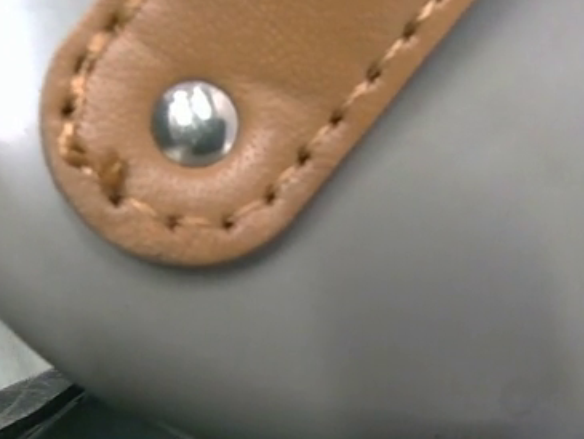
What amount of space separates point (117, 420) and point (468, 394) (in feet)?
0.217

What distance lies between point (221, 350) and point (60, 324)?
0.052 feet

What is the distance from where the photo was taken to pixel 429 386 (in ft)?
0.194

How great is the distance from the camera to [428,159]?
55mm

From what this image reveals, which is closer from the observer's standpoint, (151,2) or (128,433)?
(151,2)

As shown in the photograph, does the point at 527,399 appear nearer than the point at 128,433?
Yes

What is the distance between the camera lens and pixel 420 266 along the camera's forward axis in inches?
2.24

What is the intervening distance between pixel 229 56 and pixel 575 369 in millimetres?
43

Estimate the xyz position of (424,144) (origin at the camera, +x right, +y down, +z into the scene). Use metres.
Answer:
(0.012, -0.007, 0.055)

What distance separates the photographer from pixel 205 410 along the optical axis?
0.062 metres

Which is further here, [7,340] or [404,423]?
[7,340]

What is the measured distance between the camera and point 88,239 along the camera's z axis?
0.191ft

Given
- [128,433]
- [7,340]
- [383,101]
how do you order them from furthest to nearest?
[7,340], [128,433], [383,101]

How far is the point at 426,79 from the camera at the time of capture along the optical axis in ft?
0.179

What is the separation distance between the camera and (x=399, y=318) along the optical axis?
5.8 cm

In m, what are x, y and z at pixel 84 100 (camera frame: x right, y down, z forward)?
(-0.017, -0.010, 0.055)

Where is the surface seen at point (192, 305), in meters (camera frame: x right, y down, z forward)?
(-0.009, 0.008, 0.059)

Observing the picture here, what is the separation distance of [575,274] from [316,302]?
2.4 centimetres

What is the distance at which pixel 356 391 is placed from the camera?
59 mm

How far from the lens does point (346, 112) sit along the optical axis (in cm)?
5.2

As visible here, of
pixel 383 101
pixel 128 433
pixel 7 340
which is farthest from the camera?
pixel 7 340

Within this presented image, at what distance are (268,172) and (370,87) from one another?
0.011m
